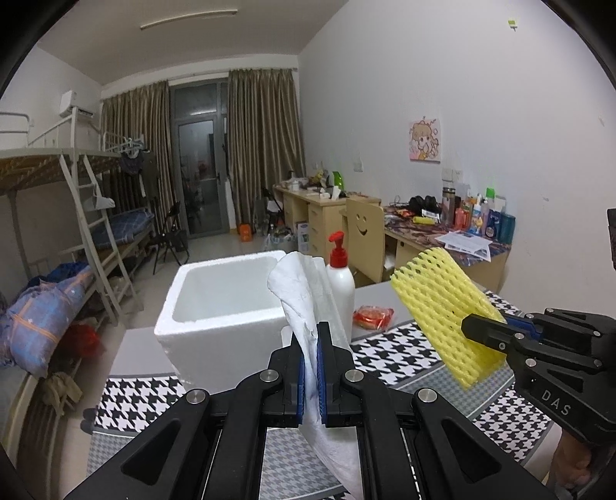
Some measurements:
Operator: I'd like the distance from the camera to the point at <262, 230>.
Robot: 343.1 cm
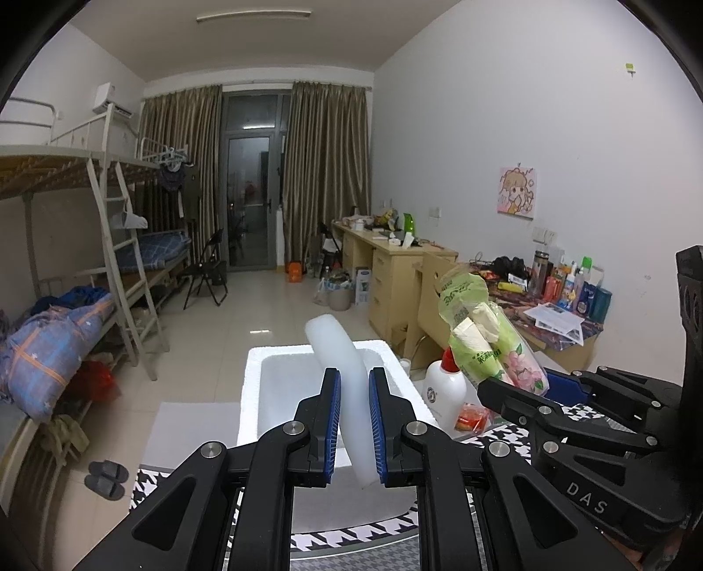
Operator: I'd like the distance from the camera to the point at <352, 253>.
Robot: 269.9 cm
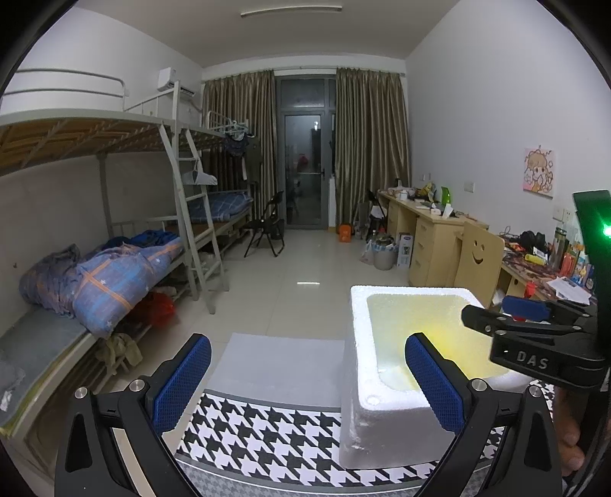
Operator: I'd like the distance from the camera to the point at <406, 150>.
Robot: 311.9 cm
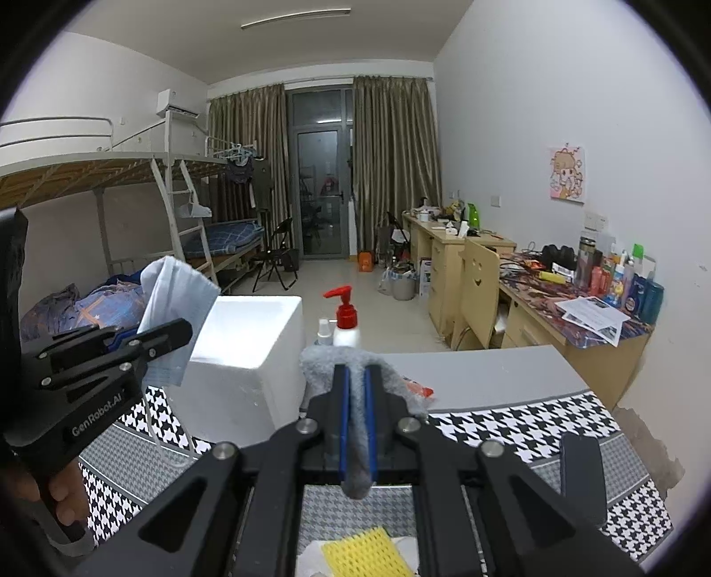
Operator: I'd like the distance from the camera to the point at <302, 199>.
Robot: 373.2 cm
